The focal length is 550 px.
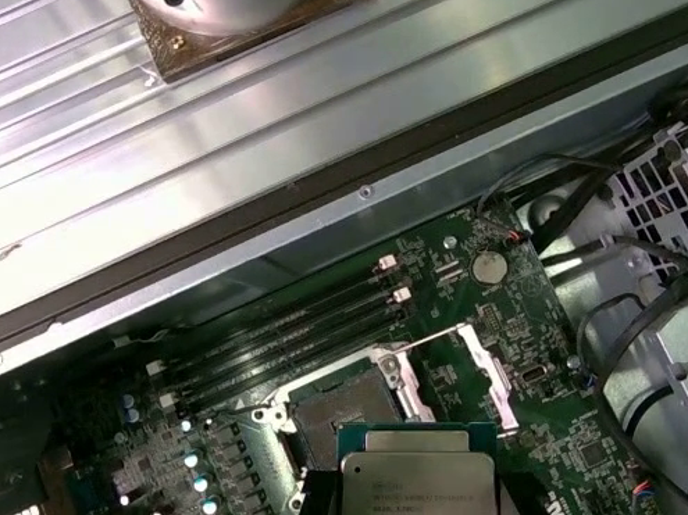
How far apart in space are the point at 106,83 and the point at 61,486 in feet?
0.86

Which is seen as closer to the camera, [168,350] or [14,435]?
[14,435]

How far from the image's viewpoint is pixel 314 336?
1.080 ft

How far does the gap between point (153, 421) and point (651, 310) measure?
280mm

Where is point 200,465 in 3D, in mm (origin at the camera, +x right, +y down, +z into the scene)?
(-84, 123, 328)

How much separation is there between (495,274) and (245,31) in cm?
23.1

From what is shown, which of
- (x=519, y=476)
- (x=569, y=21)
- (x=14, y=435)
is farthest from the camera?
(x=569, y=21)

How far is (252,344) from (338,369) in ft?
0.18

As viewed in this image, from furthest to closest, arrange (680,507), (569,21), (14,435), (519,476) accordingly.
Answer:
(569,21) > (680,507) > (14,435) > (519,476)

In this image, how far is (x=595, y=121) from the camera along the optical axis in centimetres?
26.7

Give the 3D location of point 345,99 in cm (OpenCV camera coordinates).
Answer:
(0.1, -10.7, 37.0)

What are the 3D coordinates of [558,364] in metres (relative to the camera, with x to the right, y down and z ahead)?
(0.126, 0.063, 0.315)

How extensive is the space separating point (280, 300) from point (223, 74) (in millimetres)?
166

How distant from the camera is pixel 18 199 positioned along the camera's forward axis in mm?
386

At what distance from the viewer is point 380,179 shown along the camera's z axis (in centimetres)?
18.7

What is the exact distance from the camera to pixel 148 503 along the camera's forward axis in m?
0.33

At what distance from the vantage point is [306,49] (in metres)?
0.38

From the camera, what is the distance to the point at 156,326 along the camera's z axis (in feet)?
1.02

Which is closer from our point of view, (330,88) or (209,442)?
(209,442)

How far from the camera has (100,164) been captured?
384mm

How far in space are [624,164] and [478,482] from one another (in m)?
0.24

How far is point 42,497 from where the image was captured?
0.30 meters

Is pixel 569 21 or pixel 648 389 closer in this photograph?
pixel 648 389
